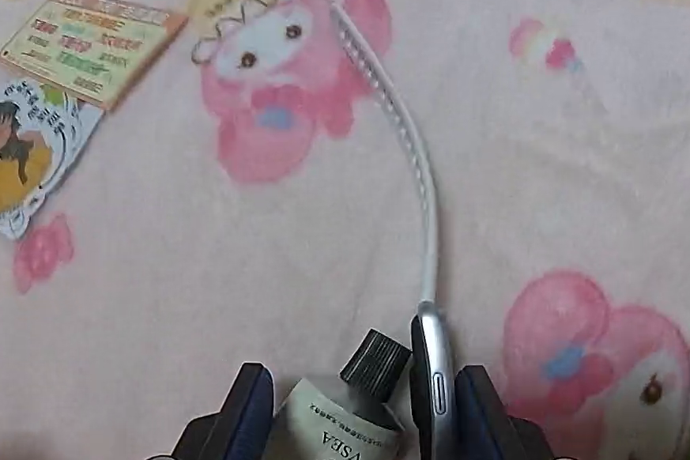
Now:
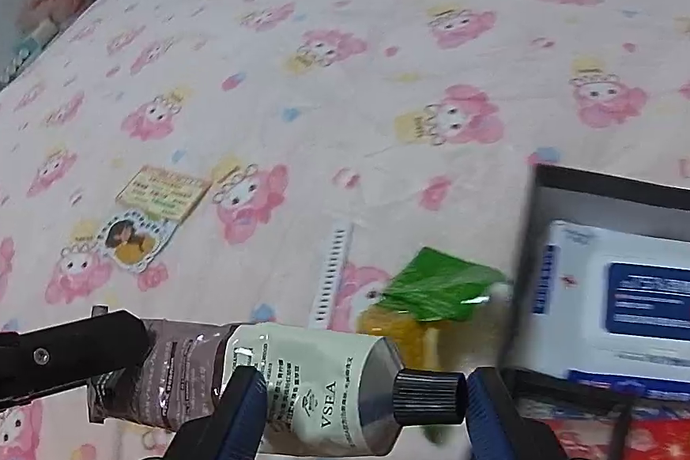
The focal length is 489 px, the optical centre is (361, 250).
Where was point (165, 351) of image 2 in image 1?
moved
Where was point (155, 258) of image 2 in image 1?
[49, 202]
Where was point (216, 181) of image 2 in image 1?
[200, 12]
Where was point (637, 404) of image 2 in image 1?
out of view
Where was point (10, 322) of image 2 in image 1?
out of view
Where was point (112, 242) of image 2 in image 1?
out of view
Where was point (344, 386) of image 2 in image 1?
moved
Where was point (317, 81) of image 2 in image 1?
out of view
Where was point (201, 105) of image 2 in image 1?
out of view
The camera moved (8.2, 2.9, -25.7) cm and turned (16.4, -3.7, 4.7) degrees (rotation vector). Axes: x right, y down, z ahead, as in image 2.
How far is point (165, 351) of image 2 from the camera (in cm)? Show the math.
Match in image 1: it moved, so can't triangulate
Depth by eye ~ 14.2 cm
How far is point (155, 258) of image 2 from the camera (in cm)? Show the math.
Match in image 1: (49, 202)
Lens distortion: too large to triangulate
Depth by eye ~ 41.7 cm
